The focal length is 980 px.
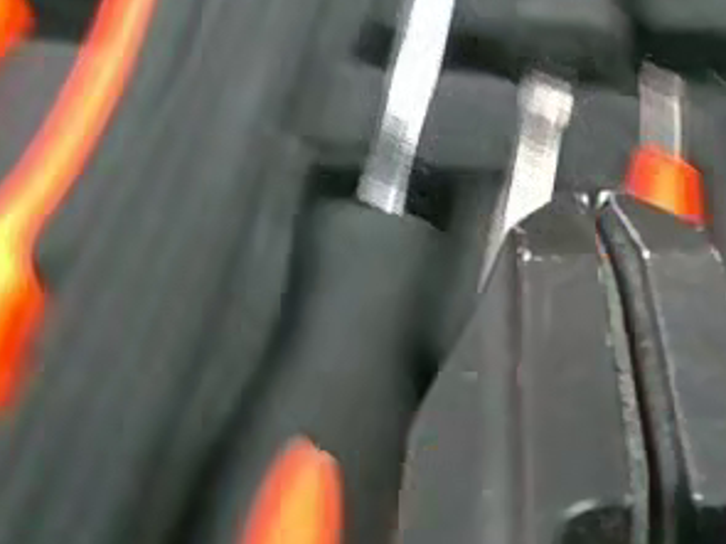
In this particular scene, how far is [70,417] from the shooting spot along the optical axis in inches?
5.01

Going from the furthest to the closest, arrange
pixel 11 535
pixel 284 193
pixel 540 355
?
pixel 284 193, pixel 11 535, pixel 540 355

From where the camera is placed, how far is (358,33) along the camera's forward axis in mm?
168

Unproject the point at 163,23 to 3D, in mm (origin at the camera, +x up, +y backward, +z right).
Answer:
(42, -169, -33)

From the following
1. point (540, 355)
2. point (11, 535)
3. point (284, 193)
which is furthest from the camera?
point (284, 193)

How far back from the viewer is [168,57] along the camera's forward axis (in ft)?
0.53

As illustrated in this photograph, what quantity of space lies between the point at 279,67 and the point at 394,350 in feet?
0.18

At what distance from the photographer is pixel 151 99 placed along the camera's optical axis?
6.21 inches

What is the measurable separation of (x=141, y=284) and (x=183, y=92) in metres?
0.04

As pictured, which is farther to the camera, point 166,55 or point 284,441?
point 166,55

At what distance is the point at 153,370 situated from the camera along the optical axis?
129mm

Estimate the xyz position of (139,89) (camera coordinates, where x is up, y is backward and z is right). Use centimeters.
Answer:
(2.9, -16.0, -3.5)

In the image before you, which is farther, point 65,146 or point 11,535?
point 65,146

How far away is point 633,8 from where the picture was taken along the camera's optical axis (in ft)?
0.55

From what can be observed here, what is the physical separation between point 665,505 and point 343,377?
7.2 cm

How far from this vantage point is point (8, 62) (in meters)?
0.18

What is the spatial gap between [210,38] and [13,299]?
5.2cm

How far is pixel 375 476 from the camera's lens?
120 mm

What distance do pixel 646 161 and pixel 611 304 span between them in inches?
3.01

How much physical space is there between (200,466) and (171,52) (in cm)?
7.1

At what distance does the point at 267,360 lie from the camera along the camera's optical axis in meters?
0.13

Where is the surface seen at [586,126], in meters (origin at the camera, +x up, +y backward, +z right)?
(0.023, -0.149, 0.035)
